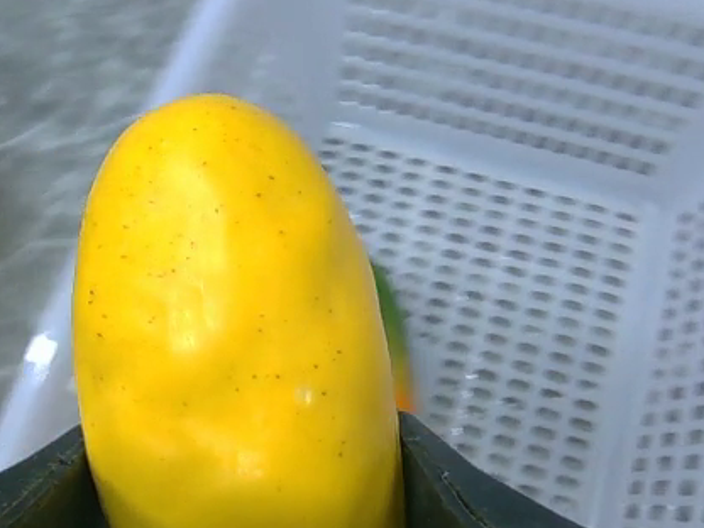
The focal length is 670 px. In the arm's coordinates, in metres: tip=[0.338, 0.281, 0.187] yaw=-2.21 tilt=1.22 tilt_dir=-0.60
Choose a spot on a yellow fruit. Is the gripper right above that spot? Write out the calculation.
Yellow fruit: pixel (236, 364)
Where the gripper would land: (257, 426)
Gap right in the image: about 0.005 m, after correcting for the viewing angle (in raw pixels, the point is left of the landing spot)
Gap up in the image: about -0.003 m
Image right, in the arm's axes = (cos(yaw), sin(yaw)) = (cos(-2.21), sin(-2.21)) = (-0.597, -0.803)
Image up, in the arm's axes = (-sin(yaw), cos(yaw)) = (0.803, -0.597)
Move = gap right * image right + gap up * image up = 0.005 * (-0.597, -0.803) + (-0.003) * (0.803, -0.597) = (-0.005, -0.002) m
Goal = tip + move = (0.338, 0.281) + (-0.005, -0.002) = (0.333, 0.279) m
Length of the move = sqrt((-0.005)^2 + (-0.002)^2) = 0.005 m
Lined up (within 0.02 m)? 0.005 < 0.02, so yes
